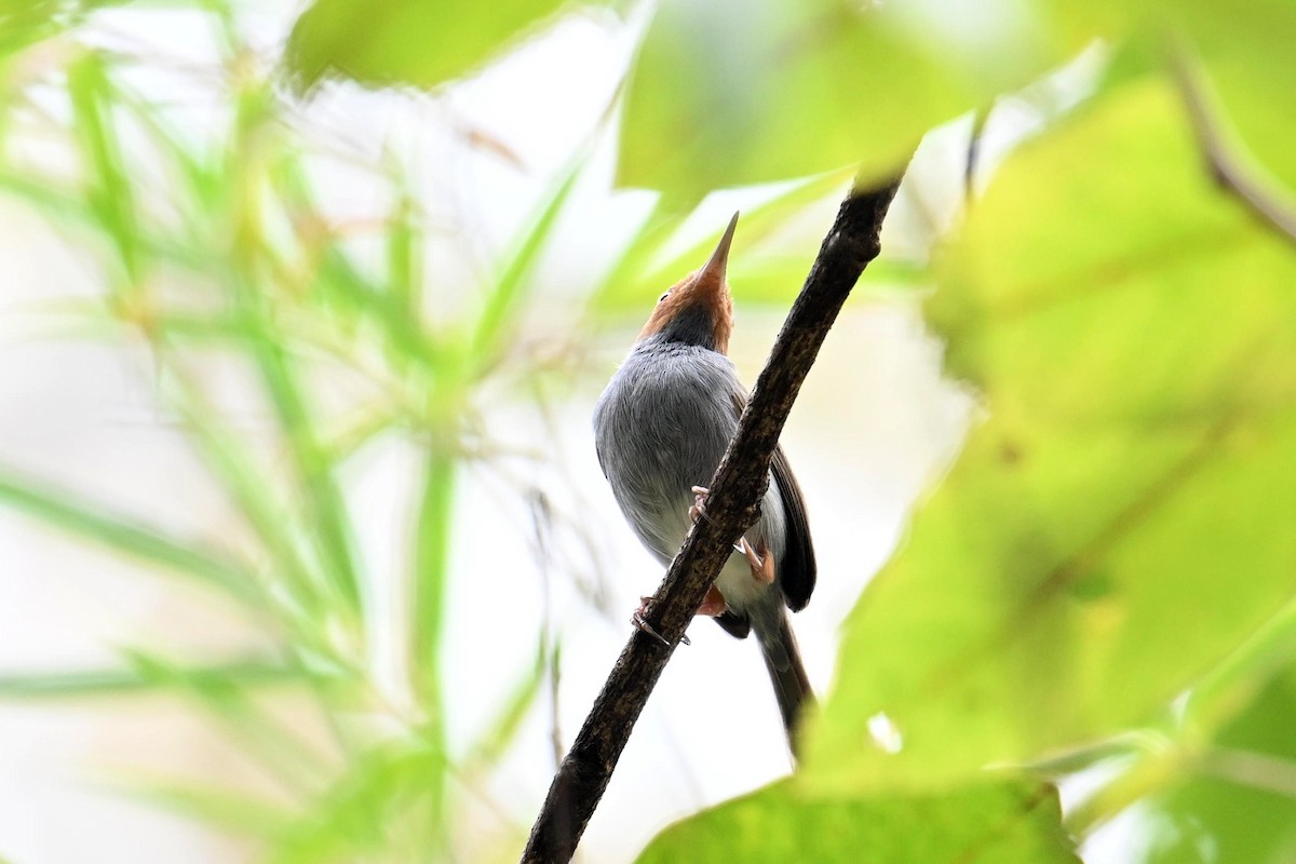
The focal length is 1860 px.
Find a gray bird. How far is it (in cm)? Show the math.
Position in the image: (683, 455)
Endpoints: (656, 307), (792, 742)
Size in the image = √((792 - 656)² + (742 - 307)²) = 456 px
Actual size ≈ 9.8 cm
Distance from the camera = focal length × actual size / size in the image = 1860 × 9.8 / 456 = 40.0 cm
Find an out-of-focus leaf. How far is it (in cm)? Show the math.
Position in the image: (432, 611)
Endpoints: (432, 818), (443, 433)
Size in the image = √((443 - 432)² + (818 - 433)²) = 385 px
Actual size ≈ 8.2 cm
Distance from the camera = focal length × actual size / size in the image = 1860 × 8.2 / 385 = 39.6 cm
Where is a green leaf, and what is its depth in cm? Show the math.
Position in the image: (104, 157)
Endpoints: (83, 58), (132, 281)
Size in the image = √((132 - 83)² + (281 - 58)²) = 228 px
Actual size ≈ 4.6 cm
Distance from the camera = focal length × actual size / size in the image = 1860 × 4.6 / 228 = 37.5 cm
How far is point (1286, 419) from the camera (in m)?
0.19
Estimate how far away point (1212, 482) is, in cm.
18.8
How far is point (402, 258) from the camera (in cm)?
39.2
